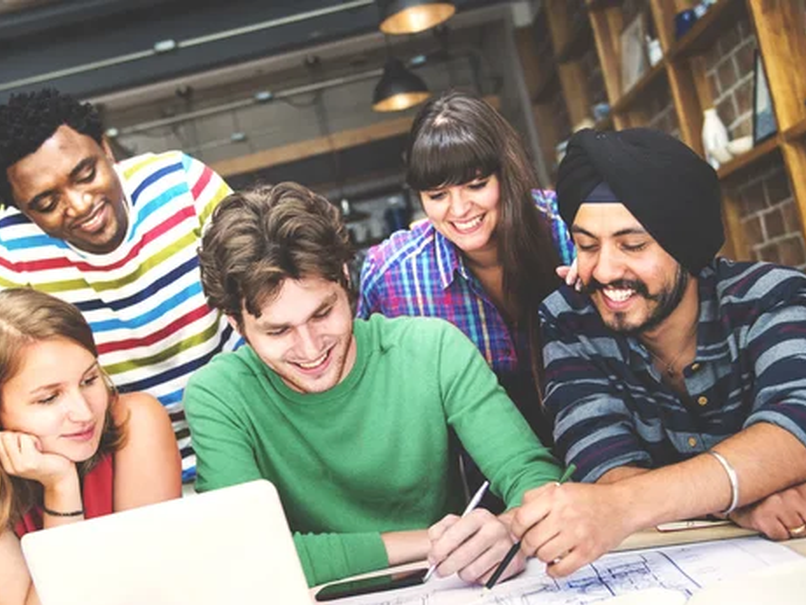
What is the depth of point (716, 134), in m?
3.52
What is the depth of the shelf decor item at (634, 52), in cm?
436.9
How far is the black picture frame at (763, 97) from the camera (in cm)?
311.9
